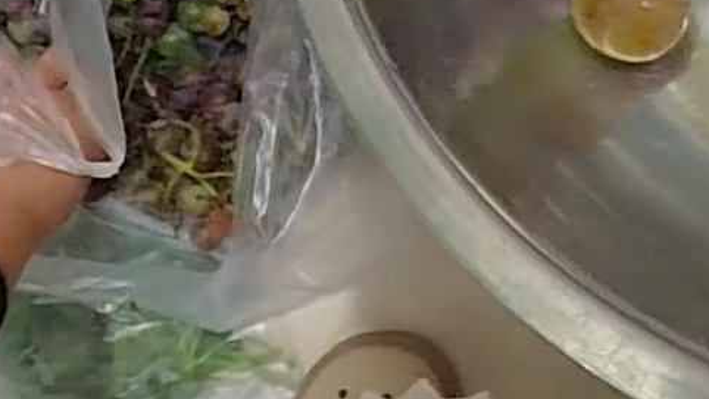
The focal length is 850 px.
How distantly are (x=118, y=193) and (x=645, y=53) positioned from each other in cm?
41.4

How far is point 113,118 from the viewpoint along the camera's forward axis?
479 mm

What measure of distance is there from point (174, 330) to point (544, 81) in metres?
0.422

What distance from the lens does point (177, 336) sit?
61.0 centimetres

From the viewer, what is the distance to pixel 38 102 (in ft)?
1.474

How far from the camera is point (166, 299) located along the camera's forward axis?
0.504 m

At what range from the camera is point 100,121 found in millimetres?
473

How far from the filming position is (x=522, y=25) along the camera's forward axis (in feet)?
0.824

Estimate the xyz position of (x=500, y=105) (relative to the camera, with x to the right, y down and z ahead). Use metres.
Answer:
(0.045, -0.029, 0.255)

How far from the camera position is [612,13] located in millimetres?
222

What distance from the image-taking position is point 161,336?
2.005 ft

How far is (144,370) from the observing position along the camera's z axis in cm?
61.1

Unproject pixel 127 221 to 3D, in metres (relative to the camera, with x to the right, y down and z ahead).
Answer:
(-0.144, 0.013, 0.572)

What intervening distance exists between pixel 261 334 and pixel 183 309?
0.125 m

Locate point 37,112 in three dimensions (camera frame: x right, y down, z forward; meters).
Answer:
(-0.155, -0.044, 0.443)
